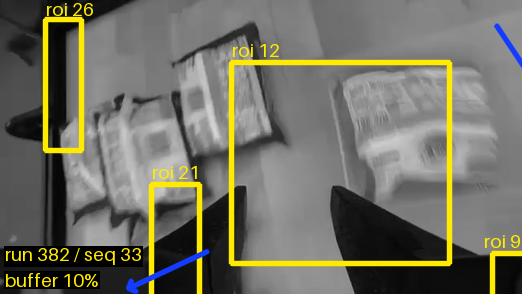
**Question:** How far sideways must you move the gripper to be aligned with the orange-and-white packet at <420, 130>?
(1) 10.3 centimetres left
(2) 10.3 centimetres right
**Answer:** 2

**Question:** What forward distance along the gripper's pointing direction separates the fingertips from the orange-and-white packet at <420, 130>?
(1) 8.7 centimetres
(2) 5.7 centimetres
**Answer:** 1

